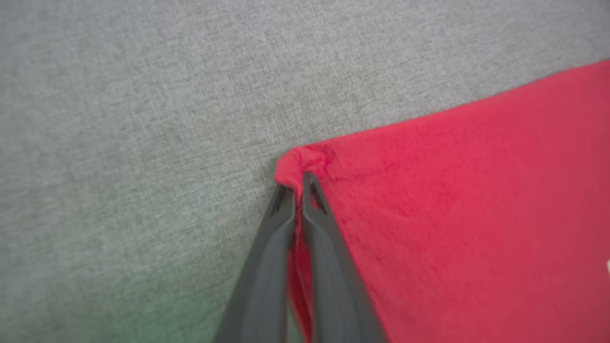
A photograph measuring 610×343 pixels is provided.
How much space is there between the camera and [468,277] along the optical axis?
0.09m

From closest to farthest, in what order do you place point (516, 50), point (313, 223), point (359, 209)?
point (313, 223) < point (359, 209) < point (516, 50)

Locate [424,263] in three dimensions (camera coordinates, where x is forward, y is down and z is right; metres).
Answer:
(0.092, 0.040, 0.048)

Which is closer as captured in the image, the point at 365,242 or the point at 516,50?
the point at 365,242

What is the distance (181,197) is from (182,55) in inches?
2.25

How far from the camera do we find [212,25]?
97 mm

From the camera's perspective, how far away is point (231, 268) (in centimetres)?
8.3

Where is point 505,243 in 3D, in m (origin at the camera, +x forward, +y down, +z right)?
(0.099, 0.035, 0.088)

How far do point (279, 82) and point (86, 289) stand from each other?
4.02 inches

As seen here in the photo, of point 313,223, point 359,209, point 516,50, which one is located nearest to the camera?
point 313,223

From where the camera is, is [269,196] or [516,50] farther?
[516,50]

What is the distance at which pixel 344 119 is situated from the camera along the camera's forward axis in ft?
0.32

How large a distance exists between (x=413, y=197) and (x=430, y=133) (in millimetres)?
30

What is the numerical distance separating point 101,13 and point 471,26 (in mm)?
171

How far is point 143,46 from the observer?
0.303 feet

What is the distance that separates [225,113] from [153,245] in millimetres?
54

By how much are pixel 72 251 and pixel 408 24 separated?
16.5 cm

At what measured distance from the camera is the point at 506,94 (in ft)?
0.36

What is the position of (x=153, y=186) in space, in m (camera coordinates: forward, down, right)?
(0.084, 0.008, -0.054)

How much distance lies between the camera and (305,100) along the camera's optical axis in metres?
0.10

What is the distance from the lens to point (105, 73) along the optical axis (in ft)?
0.29

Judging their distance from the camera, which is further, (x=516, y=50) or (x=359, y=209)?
(x=516, y=50)

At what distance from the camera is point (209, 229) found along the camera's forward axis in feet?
0.28
